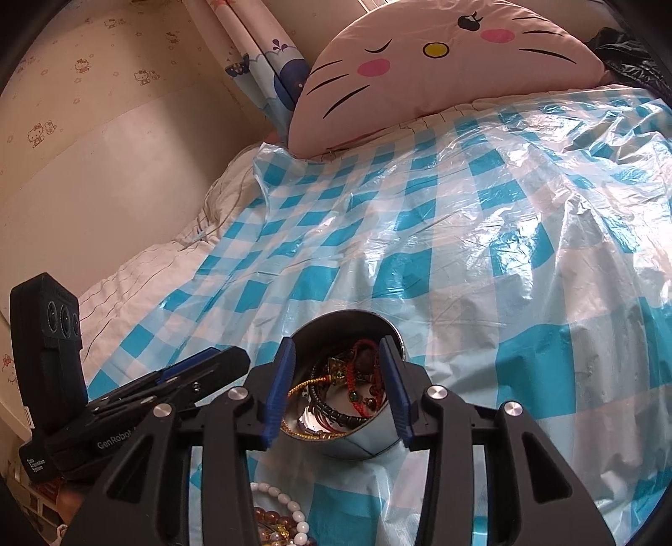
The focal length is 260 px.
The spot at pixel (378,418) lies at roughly 12 cm from the camera.
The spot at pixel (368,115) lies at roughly 65 cm from the camera.
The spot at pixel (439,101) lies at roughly 55 cm from the camera.
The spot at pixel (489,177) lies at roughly 28 cm from the camera.
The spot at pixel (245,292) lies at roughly 37 cm from the camera.
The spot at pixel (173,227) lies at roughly 76 cm from the camera.
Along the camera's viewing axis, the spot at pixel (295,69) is 70 cm out.
